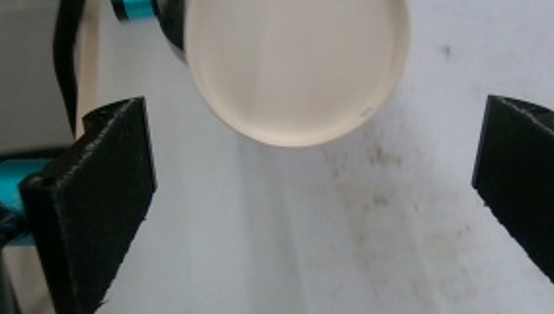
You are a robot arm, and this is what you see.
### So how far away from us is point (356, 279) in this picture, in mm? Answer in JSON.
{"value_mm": 223}

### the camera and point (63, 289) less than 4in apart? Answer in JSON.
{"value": true}

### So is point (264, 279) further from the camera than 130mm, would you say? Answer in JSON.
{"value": true}

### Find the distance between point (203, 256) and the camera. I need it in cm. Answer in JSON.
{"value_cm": 23.0}

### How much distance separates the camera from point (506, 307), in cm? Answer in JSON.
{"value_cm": 21.5}

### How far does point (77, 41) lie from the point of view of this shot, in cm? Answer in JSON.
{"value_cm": 34.9}

